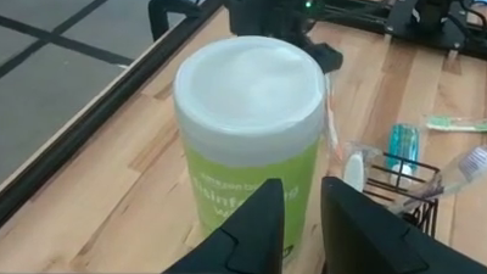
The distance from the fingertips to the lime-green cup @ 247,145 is 13.6 centimetres.
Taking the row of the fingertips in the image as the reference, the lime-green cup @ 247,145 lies above it.
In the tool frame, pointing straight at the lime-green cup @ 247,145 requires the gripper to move down.
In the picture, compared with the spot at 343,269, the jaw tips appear higher.
